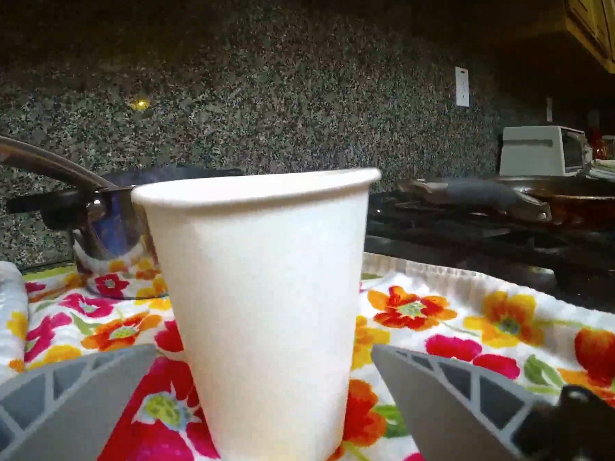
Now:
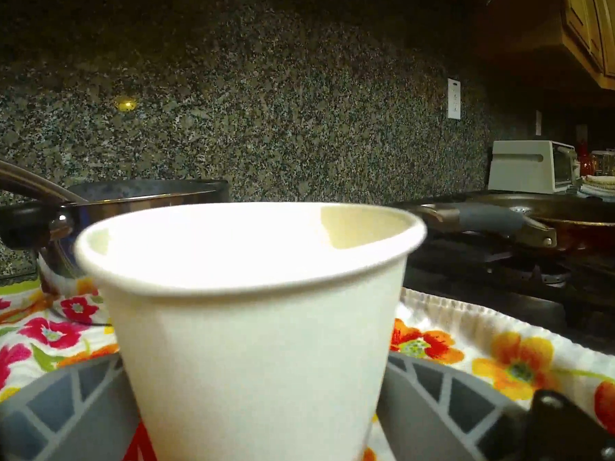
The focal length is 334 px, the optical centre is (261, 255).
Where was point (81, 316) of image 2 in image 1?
[113, 291]
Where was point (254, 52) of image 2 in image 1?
[263, 48]
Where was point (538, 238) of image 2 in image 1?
[533, 213]
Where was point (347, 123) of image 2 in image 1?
[355, 114]
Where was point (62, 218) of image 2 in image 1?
[97, 202]
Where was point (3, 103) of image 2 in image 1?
[31, 104]
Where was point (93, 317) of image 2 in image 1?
[124, 291]
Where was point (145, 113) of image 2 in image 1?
[162, 110]
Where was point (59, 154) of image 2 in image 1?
[84, 150]
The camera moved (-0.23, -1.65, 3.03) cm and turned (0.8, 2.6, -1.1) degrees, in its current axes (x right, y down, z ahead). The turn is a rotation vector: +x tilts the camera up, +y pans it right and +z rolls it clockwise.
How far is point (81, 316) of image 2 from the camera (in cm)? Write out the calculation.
Same point in image 1: (113, 291)
Lens distortion: too large to triangulate
Estimated depth ≈ 26.8 cm
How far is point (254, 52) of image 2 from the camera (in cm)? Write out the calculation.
Same point in image 1: (263, 48)
Lens distortion: too large to triangulate
Estimated depth ≈ 55.8 cm
